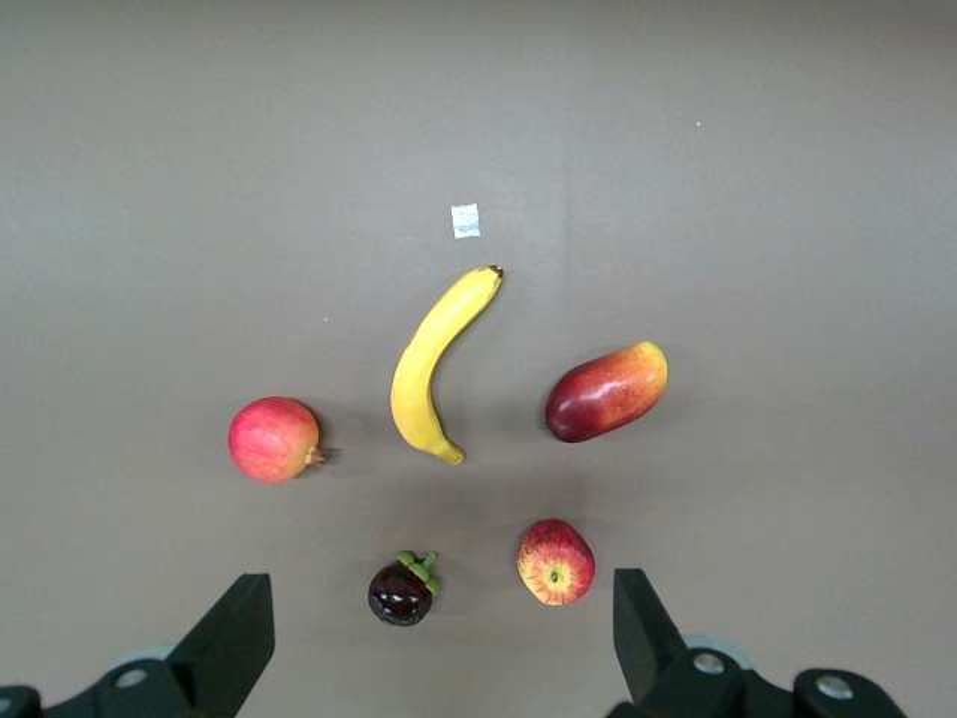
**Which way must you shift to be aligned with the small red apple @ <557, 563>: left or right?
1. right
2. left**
1. right

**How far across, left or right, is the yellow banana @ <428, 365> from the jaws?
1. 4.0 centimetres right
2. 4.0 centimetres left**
2. 4.0 centimetres left

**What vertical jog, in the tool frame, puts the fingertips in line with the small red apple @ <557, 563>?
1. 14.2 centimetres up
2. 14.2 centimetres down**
2. 14.2 centimetres down

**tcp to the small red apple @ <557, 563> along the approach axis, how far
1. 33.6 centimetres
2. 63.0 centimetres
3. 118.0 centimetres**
1. 33.6 centimetres

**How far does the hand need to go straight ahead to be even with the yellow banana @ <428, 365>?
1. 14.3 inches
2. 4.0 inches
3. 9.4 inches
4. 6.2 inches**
1. 14.3 inches

